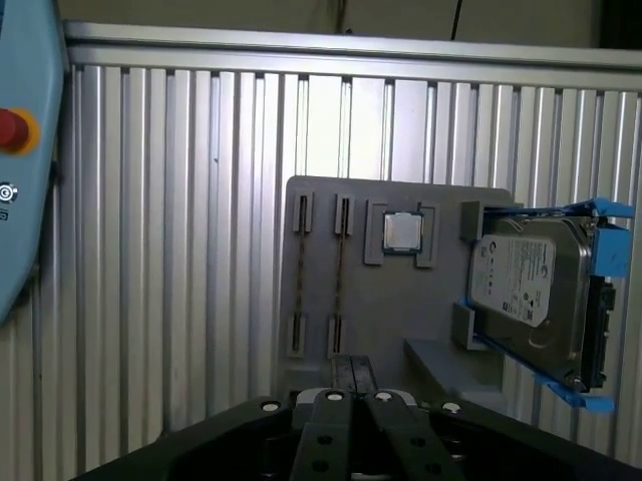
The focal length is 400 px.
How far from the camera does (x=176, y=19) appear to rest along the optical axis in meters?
0.35

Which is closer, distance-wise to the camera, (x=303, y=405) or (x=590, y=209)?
(x=303, y=405)

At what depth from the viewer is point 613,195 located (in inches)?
14.61

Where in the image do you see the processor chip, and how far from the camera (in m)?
[403, 233], 0.349 m

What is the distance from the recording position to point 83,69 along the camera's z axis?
0.35 meters

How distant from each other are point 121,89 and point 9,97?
8.3 centimetres

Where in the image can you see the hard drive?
(527, 291)

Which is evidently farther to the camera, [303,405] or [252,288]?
[252,288]

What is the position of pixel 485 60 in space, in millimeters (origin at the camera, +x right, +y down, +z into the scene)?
(150, -169, 360)

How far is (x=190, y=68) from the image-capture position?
13.90 inches

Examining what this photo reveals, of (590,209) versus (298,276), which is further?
(298,276)

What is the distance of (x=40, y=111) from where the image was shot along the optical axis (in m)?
0.31

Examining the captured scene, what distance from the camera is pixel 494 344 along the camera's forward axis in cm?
30.8

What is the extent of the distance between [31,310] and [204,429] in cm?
36.0

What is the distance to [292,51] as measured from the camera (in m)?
0.36

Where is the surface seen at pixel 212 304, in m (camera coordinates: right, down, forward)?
(-0.101, 0.055, 0.366)

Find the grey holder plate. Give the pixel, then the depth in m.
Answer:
(391, 321), 0.365 m

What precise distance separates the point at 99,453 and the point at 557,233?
1.408 ft

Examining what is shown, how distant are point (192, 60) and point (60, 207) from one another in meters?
0.18

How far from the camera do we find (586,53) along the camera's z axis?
0.36 metres
